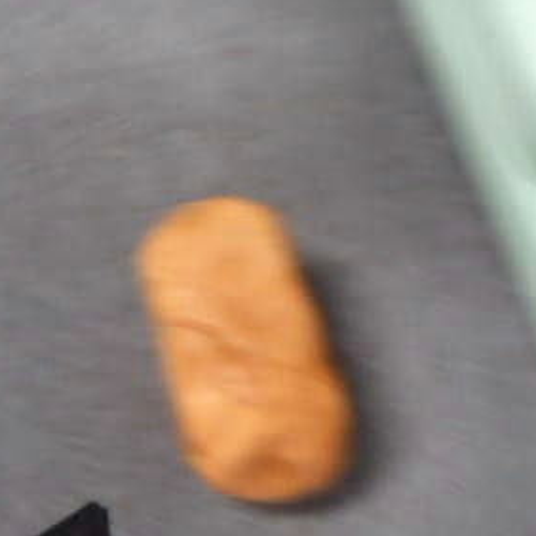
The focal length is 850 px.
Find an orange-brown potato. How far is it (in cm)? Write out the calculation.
Position in the image: (261, 402)
Endpoints: (208, 200), (285, 500)
Size in the image = sqrt((285 - 208)**2 + (500 - 200)**2) = 310 px
Actual size ~ 9.5 cm
Depth = focal length * actual size / size in the image = 850 * 9.5 / 310 = 26.0 cm
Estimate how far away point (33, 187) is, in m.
0.301
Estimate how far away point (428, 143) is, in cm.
32.6
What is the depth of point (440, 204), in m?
0.318
